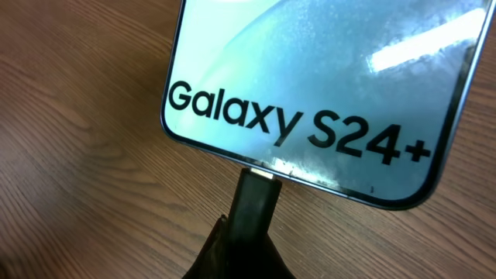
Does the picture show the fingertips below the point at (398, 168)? yes
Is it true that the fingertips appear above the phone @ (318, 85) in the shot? no
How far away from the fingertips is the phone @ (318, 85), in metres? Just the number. 0.061
